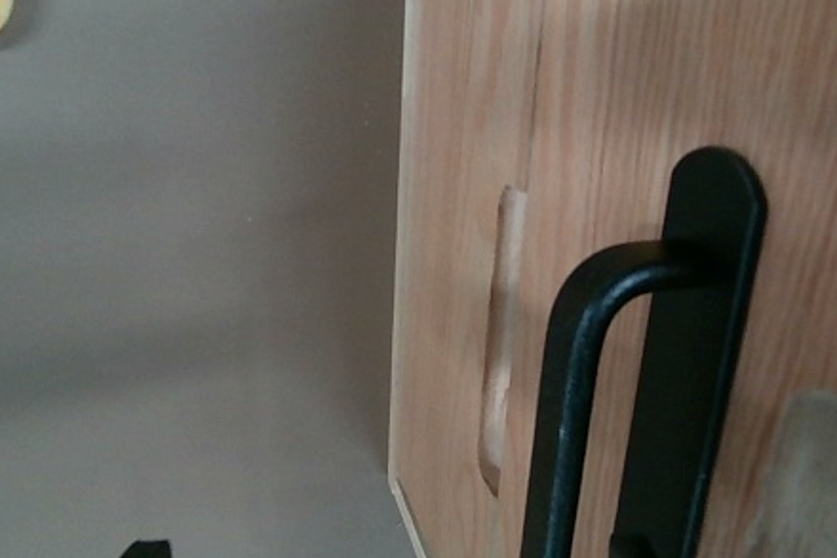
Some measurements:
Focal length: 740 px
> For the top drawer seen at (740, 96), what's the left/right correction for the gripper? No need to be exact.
Right: 7 cm.
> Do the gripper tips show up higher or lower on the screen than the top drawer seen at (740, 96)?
Lower.
